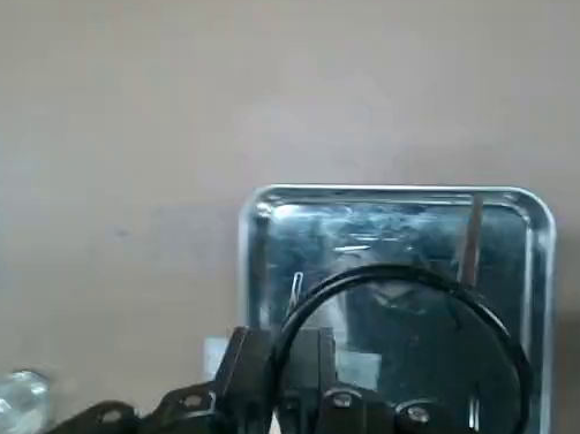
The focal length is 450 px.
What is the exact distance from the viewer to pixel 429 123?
0.995ft

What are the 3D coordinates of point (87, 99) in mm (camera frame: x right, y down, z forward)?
(-172, -100, 384)

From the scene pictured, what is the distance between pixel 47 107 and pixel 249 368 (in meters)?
0.368

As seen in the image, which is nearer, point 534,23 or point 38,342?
point 534,23

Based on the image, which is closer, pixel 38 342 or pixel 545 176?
pixel 545 176

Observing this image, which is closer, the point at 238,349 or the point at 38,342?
the point at 238,349

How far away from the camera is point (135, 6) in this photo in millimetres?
366

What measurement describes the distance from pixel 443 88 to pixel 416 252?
11.5 centimetres

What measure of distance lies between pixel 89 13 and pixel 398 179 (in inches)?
11.55

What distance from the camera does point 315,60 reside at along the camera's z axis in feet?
1.065

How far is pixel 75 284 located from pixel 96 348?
2.28 inches

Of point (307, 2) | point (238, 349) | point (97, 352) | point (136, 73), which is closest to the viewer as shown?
point (238, 349)

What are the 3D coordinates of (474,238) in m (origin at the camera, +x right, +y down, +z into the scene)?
(0.125, 0.015, 0.296)

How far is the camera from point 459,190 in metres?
0.282

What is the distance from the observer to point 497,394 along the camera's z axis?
0.297 m

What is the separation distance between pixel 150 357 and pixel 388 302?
203 mm

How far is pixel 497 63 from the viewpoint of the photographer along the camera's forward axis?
0.946 ft

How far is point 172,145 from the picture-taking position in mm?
362

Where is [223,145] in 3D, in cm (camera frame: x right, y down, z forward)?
(-5.2, -5.6, 34.9)

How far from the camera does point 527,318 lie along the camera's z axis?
286 mm

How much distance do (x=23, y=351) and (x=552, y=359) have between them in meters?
0.435

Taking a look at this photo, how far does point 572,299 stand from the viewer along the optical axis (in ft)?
0.926

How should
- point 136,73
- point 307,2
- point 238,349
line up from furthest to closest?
point 136,73 → point 307,2 → point 238,349
